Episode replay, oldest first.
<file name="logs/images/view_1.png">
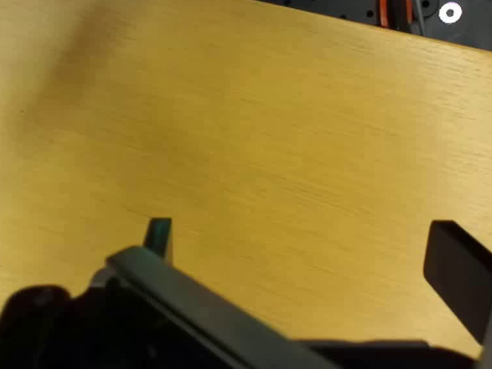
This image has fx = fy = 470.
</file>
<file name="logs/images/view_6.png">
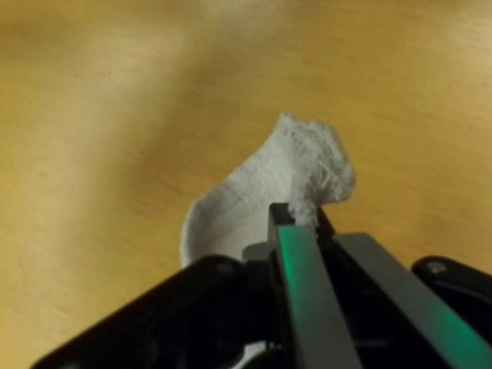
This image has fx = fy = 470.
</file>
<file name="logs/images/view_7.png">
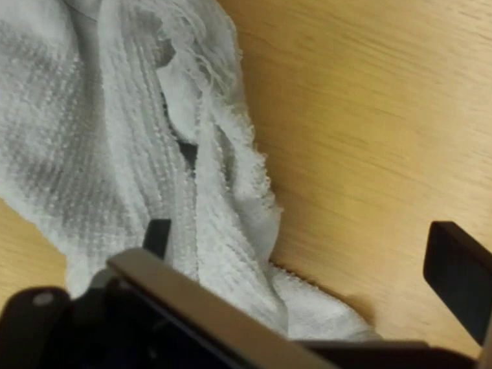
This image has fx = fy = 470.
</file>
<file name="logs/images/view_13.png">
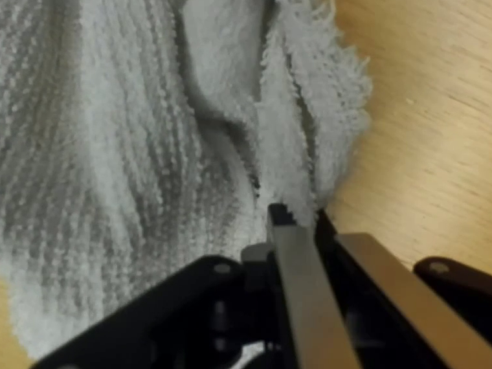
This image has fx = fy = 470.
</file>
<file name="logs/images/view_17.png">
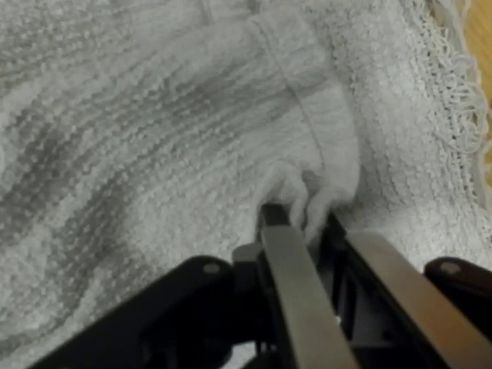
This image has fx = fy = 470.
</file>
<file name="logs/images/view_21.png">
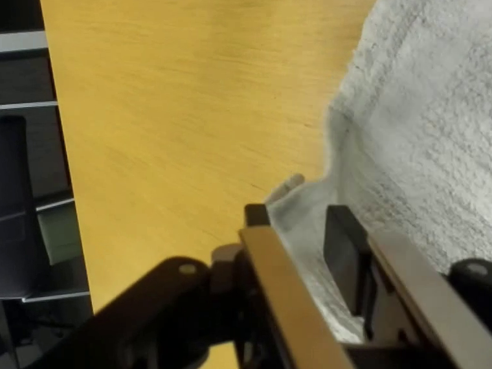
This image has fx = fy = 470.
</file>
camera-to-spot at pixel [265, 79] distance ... 0.270 m.
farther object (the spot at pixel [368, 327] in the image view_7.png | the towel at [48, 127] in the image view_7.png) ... The spot at pixel [368, 327] in the image view_7.png.
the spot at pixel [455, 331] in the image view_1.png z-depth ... 0.403 m.
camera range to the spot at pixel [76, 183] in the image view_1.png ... 0.426 m.
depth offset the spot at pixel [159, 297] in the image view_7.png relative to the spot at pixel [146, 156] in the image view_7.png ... -0.125 m.
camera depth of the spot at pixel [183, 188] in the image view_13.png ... 0.160 m.
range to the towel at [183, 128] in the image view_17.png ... 0.166 m.
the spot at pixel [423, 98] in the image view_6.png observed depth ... 0.280 m.
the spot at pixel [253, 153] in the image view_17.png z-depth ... 0.169 m.
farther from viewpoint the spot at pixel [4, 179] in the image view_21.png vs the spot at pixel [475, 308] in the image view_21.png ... The spot at pixel [4, 179] in the image view_21.png.
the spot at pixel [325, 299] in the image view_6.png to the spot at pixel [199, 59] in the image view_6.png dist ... 0.247 m.
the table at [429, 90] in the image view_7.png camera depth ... 0.252 m.
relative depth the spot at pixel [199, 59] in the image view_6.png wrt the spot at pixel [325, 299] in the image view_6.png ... 0.217 m.
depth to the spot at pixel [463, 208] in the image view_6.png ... 0.273 m.
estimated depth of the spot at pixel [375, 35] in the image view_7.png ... 0.247 m.
